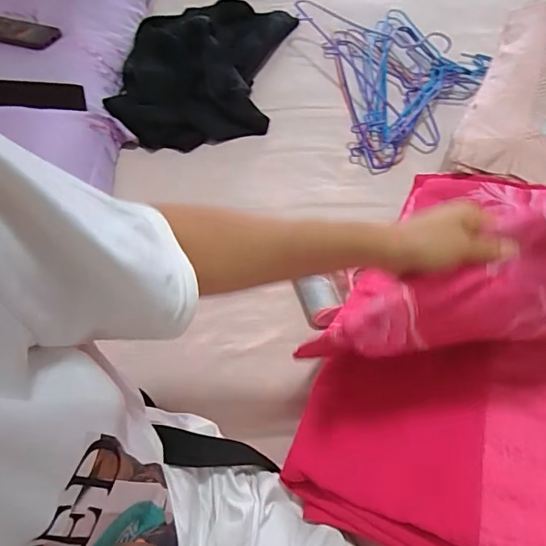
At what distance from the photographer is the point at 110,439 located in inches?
10.06

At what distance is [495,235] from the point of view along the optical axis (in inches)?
14.38

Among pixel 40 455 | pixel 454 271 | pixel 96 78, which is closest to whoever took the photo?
pixel 40 455

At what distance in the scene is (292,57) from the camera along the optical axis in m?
0.92

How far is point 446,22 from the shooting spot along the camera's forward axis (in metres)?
0.96

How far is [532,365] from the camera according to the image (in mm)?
471

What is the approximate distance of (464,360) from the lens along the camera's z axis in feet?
1.56

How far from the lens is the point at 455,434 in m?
0.45

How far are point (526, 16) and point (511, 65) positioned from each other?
12.0 centimetres

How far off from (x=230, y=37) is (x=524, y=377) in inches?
31.45

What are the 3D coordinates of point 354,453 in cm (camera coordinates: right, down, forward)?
(7.9, 17.6, 44.9)

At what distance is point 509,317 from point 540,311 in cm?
2.5

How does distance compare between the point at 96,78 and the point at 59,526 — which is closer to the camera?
the point at 59,526

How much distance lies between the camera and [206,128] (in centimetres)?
79.0

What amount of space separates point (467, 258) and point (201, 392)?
0.34 metres

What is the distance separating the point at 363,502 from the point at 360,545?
54 mm

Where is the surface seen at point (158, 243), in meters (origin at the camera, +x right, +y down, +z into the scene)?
(-0.076, -0.020, 0.306)

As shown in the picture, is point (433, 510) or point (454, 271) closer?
point (454, 271)

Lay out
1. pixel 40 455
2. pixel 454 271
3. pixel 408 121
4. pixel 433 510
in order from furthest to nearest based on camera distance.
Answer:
1. pixel 408 121
2. pixel 433 510
3. pixel 454 271
4. pixel 40 455

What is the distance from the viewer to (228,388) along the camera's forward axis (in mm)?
552

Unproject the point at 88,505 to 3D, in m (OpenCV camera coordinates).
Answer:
(-0.096, 0.121, 0.245)

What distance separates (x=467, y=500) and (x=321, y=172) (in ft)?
1.64

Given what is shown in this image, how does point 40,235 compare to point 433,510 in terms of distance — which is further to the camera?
point 433,510
